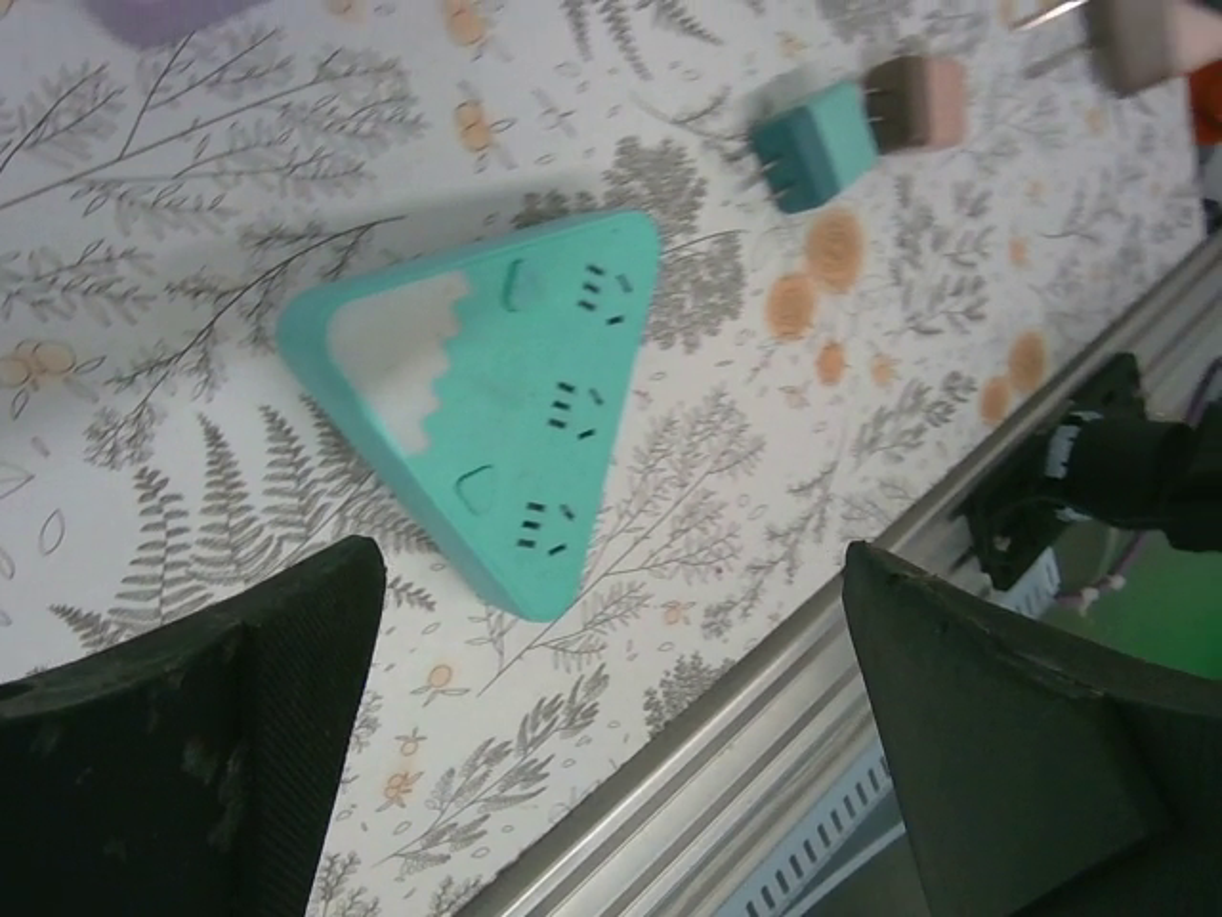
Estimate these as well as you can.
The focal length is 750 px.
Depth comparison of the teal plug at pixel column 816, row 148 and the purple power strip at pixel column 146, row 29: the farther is the teal plug.
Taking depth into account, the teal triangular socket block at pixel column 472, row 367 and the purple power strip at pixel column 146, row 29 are 0.133 metres apart.
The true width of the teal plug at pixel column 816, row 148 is 0.053 metres.
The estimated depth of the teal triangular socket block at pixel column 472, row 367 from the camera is 0.230 metres.
